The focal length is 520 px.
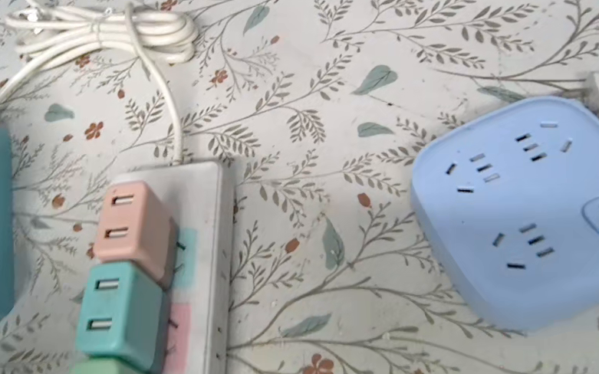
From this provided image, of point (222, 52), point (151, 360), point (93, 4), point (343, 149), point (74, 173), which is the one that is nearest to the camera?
point (151, 360)

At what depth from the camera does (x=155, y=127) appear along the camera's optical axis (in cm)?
37.9

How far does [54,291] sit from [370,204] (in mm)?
212

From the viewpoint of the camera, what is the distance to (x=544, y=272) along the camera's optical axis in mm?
253

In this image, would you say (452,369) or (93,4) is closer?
(452,369)

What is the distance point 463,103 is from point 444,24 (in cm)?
6.6

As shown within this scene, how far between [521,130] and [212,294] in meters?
0.182

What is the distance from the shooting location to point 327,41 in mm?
387

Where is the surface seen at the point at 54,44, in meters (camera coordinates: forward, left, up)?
(0.414, 0.212, 0.116)

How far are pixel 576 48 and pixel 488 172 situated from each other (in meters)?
0.122

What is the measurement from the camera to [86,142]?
1.265 ft

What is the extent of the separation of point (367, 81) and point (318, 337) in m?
0.167

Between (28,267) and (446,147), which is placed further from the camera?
(28,267)

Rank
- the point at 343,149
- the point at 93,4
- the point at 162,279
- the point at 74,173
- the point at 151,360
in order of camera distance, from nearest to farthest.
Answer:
1. the point at 151,360
2. the point at 162,279
3. the point at 343,149
4. the point at 74,173
5. the point at 93,4

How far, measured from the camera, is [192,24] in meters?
0.400

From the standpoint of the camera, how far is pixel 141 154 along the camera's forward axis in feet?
1.211

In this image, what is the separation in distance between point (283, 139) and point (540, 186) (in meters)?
0.154

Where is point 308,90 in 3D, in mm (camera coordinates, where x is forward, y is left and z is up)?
(368, -3, 65)

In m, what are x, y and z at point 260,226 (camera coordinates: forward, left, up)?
(0.323, 0.027, -0.022)

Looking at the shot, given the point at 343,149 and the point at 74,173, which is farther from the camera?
the point at 74,173

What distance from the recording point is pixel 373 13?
39.1 cm

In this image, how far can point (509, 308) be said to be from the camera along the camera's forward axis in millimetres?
250

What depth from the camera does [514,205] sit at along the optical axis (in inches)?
10.62
